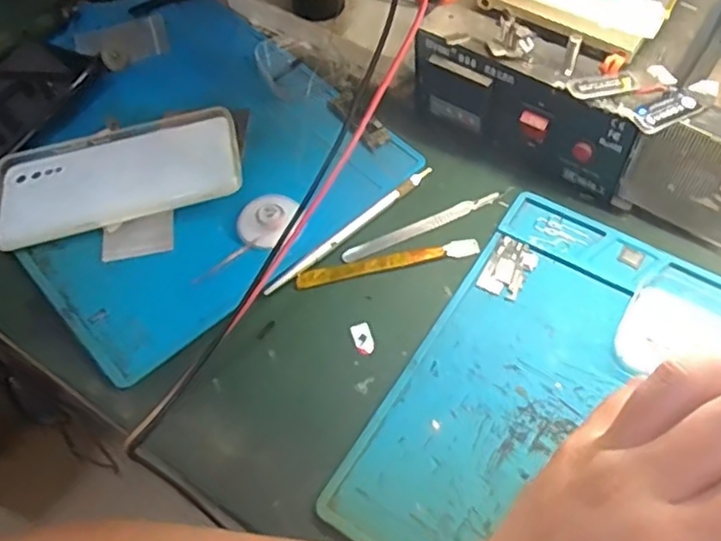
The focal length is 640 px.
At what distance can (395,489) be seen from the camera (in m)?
0.35

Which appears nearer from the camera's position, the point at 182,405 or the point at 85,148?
the point at 182,405

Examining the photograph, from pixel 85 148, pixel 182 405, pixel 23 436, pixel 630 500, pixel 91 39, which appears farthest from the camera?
pixel 23 436

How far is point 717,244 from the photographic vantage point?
0.40 meters

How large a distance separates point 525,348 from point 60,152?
1.159 feet

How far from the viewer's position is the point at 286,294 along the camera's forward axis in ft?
1.37

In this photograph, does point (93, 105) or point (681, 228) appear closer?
point (681, 228)

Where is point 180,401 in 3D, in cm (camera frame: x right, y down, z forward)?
(-10.1, 7.3, 38.8)

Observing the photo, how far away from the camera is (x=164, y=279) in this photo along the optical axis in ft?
1.41

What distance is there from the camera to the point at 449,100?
0.45m

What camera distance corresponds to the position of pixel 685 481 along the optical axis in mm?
184

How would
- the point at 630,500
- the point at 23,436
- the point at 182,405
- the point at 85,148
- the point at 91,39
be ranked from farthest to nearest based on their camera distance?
1. the point at 23,436
2. the point at 91,39
3. the point at 85,148
4. the point at 182,405
5. the point at 630,500

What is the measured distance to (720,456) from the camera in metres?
0.18

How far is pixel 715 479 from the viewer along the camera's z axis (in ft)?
0.59

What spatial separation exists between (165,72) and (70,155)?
113 mm

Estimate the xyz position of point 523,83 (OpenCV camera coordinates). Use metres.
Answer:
(0.107, -0.122, 0.397)

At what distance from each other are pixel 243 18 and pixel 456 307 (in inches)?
13.21

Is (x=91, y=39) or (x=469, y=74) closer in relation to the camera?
(x=469, y=74)

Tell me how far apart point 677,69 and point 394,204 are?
20.9 cm

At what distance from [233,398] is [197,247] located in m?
0.11

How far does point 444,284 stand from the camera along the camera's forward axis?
16.24 inches

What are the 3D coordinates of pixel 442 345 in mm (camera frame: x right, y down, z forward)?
(51, 45, 388)

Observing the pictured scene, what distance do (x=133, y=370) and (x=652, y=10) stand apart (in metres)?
0.39
